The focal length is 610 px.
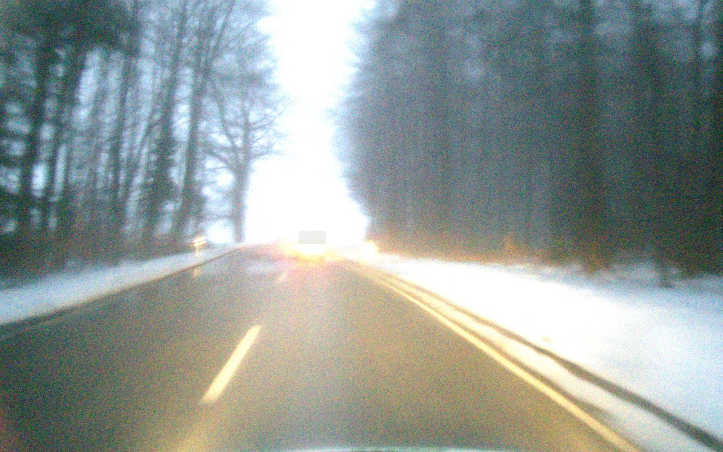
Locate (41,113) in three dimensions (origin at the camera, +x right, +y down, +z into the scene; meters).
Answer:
(-9.76, -3.12, 18.24)

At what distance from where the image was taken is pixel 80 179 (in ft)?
87.4

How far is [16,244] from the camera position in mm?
16606

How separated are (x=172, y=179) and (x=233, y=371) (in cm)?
3377

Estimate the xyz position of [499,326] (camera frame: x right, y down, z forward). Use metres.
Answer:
(2.13, 1.61, 9.81)

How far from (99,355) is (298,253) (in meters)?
22.6

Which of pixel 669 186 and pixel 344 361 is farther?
pixel 669 186

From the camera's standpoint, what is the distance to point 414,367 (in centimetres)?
694

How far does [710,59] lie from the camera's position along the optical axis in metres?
12.4

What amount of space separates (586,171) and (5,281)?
18.2 m

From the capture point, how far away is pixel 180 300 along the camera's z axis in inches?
494

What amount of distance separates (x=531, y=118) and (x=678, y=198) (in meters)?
7.66

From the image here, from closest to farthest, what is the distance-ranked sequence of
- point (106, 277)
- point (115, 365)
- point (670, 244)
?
point (115, 365), point (670, 244), point (106, 277)

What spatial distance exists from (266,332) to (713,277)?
10.5 metres

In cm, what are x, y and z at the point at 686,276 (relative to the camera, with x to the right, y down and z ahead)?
(738, 119, 1405)

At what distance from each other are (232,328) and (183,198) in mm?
35281

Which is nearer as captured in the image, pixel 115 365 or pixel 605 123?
pixel 115 365

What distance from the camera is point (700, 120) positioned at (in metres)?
14.2

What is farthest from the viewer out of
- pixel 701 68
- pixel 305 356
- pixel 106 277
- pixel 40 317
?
pixel 106 277

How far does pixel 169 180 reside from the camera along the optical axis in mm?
38319

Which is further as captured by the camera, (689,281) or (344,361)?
(689,281)

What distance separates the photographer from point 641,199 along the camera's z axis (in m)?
15.6

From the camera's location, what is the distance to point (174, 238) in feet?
138
